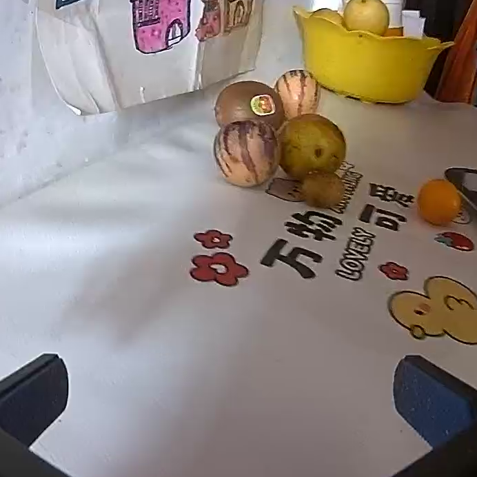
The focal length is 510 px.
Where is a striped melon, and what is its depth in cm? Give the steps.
Location: (247, 147)
Edges: (243, 121), (250, 186)
Apparent size = √((250 − 243)² + (186 − 121)²) = 65 px
Real size ≈ 4.5 cm
Depth = focal length × real size / apparent size = 510 × 4.5 / 65 = 35.3 cm
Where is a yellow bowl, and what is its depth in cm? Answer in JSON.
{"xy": [365, 67], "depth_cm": 58.6}
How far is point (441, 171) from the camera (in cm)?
45.6
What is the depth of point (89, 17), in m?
0.309
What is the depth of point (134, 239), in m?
0.282
